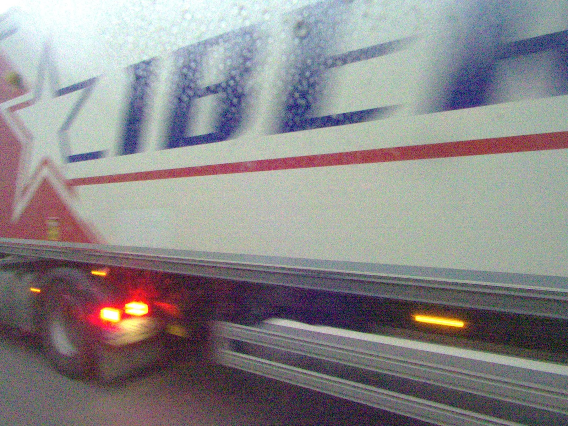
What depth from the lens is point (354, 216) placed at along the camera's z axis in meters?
1.99

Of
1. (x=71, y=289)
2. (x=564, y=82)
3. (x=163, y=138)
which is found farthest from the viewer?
(x=71, y=289)

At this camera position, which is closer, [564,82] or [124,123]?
[564,82]

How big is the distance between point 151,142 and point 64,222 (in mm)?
1442

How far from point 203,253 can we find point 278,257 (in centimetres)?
61

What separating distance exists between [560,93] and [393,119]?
704 mm

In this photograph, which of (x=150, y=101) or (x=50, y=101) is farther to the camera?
(x=50, y=101)

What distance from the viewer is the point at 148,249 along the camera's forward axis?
2770mm

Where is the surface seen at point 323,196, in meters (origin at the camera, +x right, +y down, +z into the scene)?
(0.23, -0.10, 2.09)

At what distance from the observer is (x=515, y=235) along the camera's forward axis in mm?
1608

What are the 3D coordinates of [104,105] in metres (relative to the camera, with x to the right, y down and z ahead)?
(-1.61, -0.93, 3.12)

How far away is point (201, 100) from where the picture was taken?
2.54 m

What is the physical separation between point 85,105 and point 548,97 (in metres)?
3.54

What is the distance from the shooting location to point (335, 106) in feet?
6.72

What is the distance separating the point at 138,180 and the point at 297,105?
1524 millimetres

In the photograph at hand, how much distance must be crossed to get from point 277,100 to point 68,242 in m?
2.54

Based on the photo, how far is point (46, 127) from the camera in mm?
3632

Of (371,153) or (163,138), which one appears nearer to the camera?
(371,153)

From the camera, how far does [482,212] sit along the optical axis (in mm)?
1671

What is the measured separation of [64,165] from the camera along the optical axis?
3.43 meters

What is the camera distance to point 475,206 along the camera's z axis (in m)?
1.67

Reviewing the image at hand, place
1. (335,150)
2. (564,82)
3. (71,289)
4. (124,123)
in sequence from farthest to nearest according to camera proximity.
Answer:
(71,289)
(124,123)
(335,150)
(564,82)

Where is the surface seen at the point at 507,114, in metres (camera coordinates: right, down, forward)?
(1.04, -0.44, 1.65)
